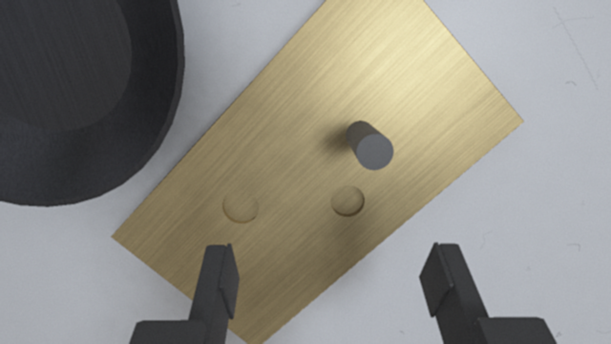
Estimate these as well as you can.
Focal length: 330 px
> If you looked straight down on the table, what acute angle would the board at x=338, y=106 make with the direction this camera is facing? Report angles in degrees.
43
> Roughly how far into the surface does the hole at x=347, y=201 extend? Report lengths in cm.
0.4
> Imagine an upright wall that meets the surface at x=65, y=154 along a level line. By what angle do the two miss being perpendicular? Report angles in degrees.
34
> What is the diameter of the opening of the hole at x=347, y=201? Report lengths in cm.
1.7
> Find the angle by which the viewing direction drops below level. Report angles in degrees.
74
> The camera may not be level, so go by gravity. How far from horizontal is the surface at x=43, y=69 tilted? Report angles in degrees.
0
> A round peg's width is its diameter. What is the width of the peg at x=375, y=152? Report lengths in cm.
1.4
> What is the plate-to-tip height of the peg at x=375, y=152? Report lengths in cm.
3.8
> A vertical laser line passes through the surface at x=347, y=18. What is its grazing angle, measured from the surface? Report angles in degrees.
90
